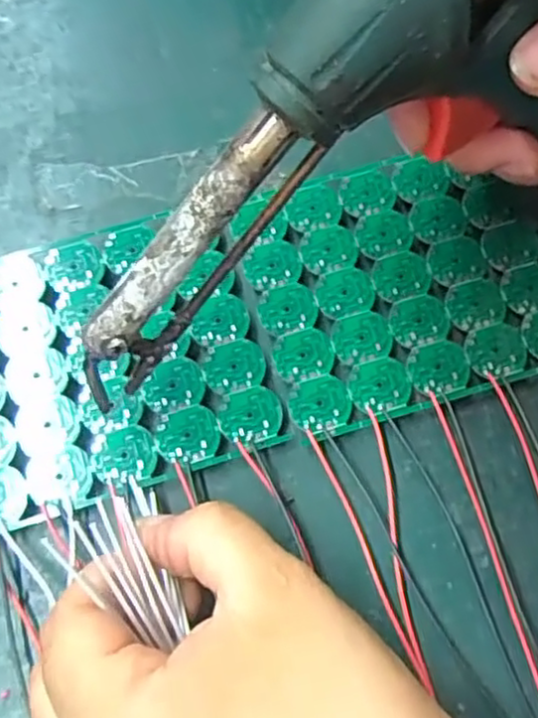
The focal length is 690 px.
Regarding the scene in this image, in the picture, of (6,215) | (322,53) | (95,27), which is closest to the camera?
(322,53)

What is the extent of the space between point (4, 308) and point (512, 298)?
182 millimetres

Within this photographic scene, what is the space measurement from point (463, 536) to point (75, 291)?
0.16 m

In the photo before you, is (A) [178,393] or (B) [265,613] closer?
(B) [265,613]

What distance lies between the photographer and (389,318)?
24.5 centimetres

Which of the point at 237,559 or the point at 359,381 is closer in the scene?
the point at 237,559

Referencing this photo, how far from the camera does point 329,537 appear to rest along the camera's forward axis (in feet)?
0.75

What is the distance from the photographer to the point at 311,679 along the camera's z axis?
0.516 ft

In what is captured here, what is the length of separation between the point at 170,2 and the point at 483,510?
0.821ft

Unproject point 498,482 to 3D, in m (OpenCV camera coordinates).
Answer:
(0.078, 0.042, 0.234)

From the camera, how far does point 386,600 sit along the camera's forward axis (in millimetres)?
222

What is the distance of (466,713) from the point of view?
0.21m

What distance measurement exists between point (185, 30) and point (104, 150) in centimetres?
7.0

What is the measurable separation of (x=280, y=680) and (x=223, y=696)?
0.01 m

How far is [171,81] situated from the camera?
288mm

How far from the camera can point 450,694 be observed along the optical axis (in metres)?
0.21

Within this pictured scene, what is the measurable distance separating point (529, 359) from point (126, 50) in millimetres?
207

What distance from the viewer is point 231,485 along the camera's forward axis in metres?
0.23

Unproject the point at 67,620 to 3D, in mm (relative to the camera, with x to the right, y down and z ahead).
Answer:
(-50, 65, 174)

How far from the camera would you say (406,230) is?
0.26 meters

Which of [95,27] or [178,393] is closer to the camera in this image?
[178,393]

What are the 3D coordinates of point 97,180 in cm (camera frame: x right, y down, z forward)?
(-6.8, -7.1, 27.3)

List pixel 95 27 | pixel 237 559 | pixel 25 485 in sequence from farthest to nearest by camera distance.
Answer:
1. pixel 95 27
2. pixel 25 485
3. pixel 237 559
